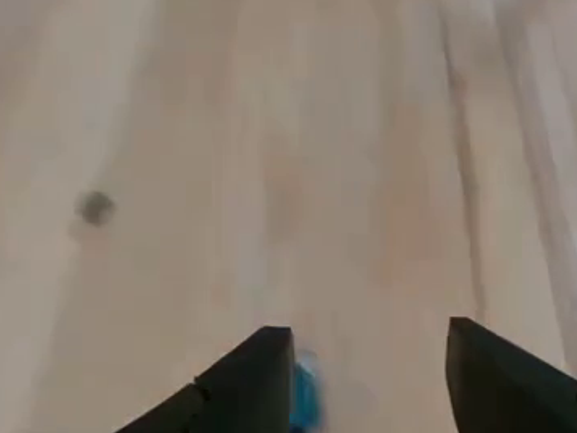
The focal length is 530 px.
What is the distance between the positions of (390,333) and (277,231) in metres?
0.071

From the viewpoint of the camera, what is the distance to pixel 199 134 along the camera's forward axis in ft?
0.894

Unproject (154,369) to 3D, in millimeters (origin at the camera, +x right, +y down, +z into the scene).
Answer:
(-52, 60, 205)

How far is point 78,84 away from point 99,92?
1.1 centimetres

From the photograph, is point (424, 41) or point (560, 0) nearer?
point (424, 41)

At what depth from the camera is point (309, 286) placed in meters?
0.240

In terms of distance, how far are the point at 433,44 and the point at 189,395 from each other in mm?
348

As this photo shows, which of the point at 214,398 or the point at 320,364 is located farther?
the point at 320,364

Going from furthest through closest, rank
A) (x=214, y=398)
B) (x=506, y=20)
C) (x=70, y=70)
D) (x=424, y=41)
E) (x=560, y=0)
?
1. (x=560, y=0)
2. (x=506, y=20)
3. (x=424, y=41)
4. (x=70, y=70)
5. (x=214, y=398)

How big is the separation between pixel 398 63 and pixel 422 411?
0.222m

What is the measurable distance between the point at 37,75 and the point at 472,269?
240mm

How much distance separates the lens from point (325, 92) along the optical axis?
31.2 centimetres

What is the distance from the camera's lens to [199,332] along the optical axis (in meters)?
0.217

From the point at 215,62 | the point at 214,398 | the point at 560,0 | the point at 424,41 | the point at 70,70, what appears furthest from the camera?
the point at 560,0

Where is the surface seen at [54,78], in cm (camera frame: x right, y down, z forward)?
(-11.5, -6.8, 26.9)

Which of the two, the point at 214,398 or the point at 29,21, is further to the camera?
the point at 29,21

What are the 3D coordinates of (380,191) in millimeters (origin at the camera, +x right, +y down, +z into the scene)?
(50, -13, 281)

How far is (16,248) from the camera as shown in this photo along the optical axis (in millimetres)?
218

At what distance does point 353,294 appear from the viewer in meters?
0.243

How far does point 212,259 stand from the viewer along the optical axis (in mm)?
236

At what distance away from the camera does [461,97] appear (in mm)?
341

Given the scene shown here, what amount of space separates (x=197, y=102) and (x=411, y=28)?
0.174 meters

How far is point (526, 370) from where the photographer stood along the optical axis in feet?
0.250
